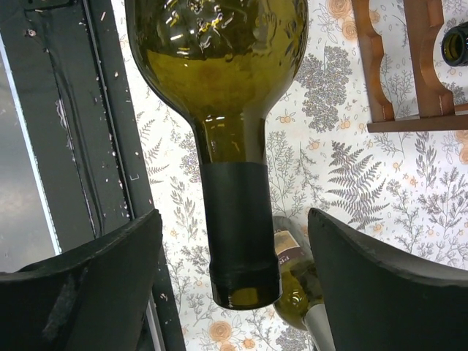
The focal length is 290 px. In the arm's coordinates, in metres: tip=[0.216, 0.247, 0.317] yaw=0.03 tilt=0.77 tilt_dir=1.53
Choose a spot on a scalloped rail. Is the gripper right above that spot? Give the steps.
Scalloped rail: at (425, 14)
Where the gripper would land: (233, 215)
Error right in the picture ≈ 0.210 m
Error up in the picture ≈ 0.175 m
Picture right, in the arm's axes = (cos(yaw), sin(yaw)) = (cos(0.03), sin(0.03)) = (1.000, 0.030)
Picture up, in the arm's axes = (-sin(yaw), cos(yaw)) = (-0.030, 1.000)
Move = error right × picture right + error up × picture up = 0.210 × (1.000, 0.030) + 0.175 × (-0.030, 1.000) = (0.205, 0.181) m
Goal = tip + move = (0.216, 0.247) + (0.205, 0.181) = (0.421, 0.428) m
Length of the move = √(0.205² + 0.181²) = 0.273 m
Lined up (within 0.02 m)? 0.273 ≥ 0.02, so no
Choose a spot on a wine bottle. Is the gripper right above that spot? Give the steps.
Wine bottle: at (455, 38)
Where the gripper would land: (233, 215)
Error right in the picture ≈ 0.160 m
Error up in the picture ≈ 0.111 m
Picture right, in the arm's axes = (cos(yaw), sin(yaw)) = (cos(0.03), sin(0.03)) = (1.000, 0.030)
Picture up, in the arm's axes = (-sin(yaw), cos(yaw)) = (-0.030, 1.000)
Move = error right × picture right + error up × picture up = 0.160 × (1.000, 0.030) + 0.111 × (-0.030, 1.000) = (0.157, 0.116) m
Goal = tip + move = (0.216, 0.247) + (0.157, 0.116) = (0.373, 0.363) m
Length of the move = √(0.157² + 0.116²) = 0.195 m
Lined up (within 0.02 m)? 0.195 ≥ 0.02, so no
